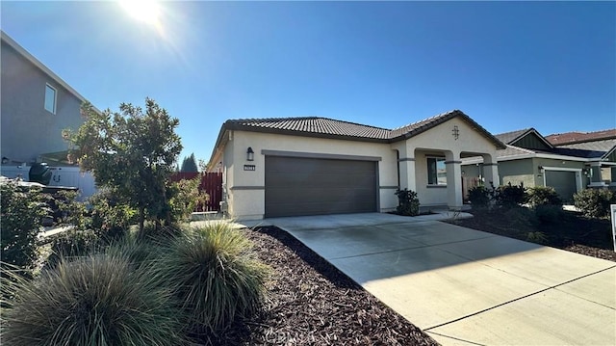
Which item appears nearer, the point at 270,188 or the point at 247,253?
the point at 247,253

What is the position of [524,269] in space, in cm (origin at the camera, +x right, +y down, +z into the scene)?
(415, 185, 495)

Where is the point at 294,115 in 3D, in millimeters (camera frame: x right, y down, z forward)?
(-796, -3292, 14703)

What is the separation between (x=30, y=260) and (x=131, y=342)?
2554 mm

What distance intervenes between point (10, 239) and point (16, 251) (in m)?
0.17

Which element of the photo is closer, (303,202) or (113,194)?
(113,194)

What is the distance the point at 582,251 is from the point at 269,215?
352 inches

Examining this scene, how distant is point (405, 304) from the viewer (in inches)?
137

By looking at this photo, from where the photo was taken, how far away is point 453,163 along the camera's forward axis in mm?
12586

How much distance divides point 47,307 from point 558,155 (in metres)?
25.6

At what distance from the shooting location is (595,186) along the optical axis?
19.1 metres

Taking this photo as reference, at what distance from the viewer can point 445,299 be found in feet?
11.9

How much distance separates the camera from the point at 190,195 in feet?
19.7

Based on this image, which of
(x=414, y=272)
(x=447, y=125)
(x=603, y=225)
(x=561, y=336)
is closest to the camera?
(x=561, y=336)

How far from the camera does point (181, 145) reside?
593cm

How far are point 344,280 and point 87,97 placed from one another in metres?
20.2

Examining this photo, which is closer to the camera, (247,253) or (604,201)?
(247,253)

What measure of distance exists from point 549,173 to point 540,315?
19.2 meters

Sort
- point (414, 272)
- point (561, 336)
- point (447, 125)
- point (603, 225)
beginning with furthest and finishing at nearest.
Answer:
point (447, 125)
point (603, 225)
point (414, 272)
point (561, 336)

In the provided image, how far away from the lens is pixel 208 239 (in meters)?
3.52

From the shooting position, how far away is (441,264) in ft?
16.4

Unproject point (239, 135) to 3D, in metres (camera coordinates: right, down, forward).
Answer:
(-2.54, -1.38, 9.50)

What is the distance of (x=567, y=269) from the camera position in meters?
5.02
